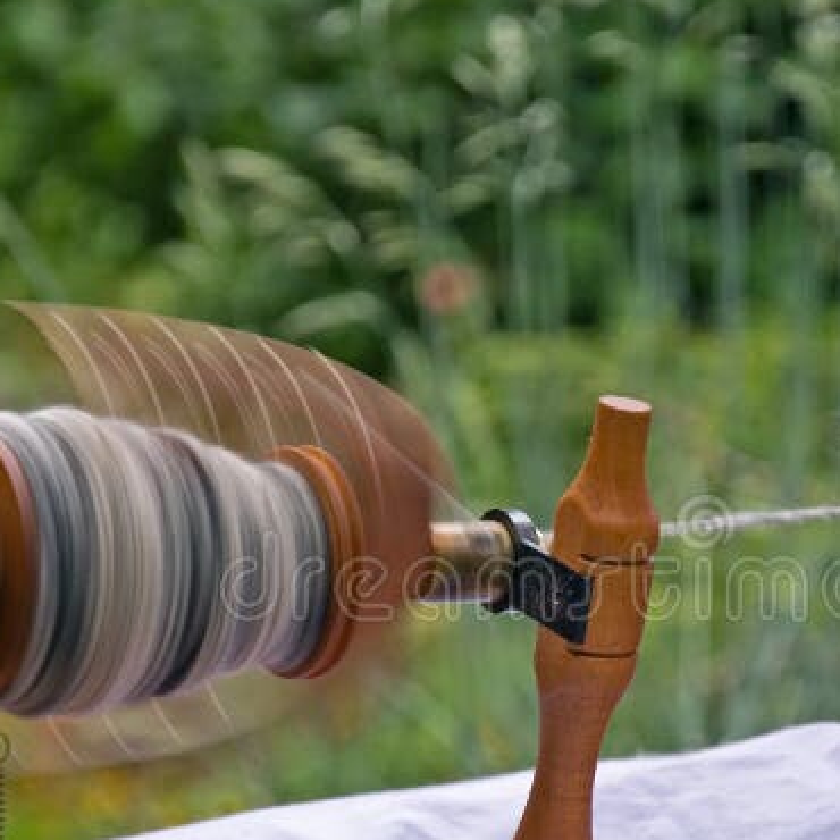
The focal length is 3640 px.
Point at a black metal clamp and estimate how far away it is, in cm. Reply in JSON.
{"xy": [541, 582], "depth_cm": 133.6}
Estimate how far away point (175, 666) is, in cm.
127.8
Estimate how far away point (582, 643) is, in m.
1.334
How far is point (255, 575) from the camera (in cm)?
127.1
